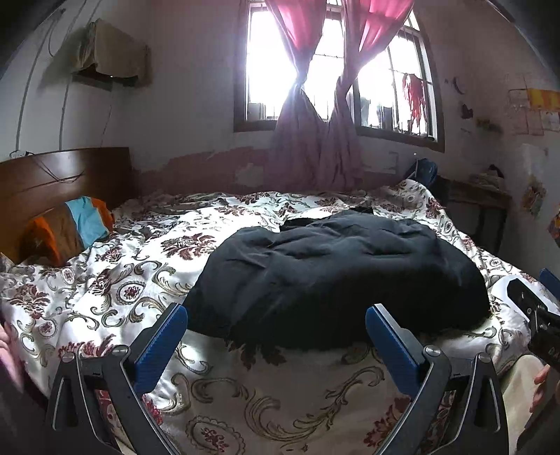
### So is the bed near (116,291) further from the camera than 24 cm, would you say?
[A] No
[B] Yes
[B] Yes

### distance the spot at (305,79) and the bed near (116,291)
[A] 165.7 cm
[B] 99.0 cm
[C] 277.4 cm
[A] 165.7 cm

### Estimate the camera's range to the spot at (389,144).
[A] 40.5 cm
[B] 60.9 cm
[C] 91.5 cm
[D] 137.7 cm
[D] 137.7 cm

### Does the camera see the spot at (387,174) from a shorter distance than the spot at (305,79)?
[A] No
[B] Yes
[A] No

